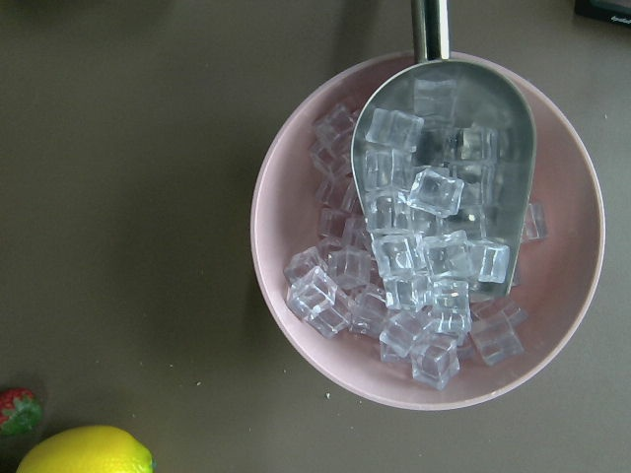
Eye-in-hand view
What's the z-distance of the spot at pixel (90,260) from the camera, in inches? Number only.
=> 13.7
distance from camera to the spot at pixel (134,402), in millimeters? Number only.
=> 347
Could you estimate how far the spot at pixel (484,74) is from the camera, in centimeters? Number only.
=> 25.0
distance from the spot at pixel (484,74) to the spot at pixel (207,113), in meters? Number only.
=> 0.204
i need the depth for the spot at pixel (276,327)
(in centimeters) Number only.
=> 35.1
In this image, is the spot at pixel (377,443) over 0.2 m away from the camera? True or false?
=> True
